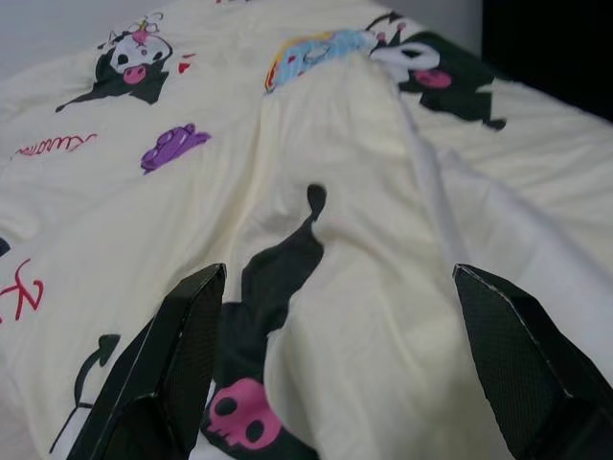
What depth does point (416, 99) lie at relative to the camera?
0.345 m

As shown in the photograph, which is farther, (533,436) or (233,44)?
(233,44)

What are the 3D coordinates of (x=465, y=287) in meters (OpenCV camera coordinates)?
(0.044, 0.017, 0.104)

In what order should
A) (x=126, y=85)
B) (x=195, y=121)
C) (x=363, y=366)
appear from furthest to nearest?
(x=126, y=85)
(x=195, y=121)
(x=363, y=366)

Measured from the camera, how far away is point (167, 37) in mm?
670

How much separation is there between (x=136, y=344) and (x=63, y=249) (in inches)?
10.46

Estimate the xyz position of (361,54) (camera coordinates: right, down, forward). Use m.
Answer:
(0.059, -0.180, 0.403)

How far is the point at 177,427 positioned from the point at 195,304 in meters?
0.025

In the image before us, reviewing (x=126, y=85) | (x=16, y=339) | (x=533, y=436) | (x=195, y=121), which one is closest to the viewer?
(x=533, y=436)

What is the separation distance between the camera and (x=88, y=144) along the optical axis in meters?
0.472

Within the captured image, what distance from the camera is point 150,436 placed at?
6.8 cm

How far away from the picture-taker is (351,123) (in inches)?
10.94

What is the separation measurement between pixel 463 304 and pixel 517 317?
28mm

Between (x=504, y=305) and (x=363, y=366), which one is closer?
(x=504, y=305)

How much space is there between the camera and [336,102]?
311 mm

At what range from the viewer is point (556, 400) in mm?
68

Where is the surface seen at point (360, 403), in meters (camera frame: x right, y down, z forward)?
(0.018, 0.060, 0.128)

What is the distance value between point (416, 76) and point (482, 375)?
1.105 feet

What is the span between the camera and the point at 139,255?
26.0 cm

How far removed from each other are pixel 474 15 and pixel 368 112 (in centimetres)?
73.2

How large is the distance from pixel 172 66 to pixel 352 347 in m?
0.566

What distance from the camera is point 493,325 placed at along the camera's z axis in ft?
0.295

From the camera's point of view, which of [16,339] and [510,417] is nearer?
[510,417]
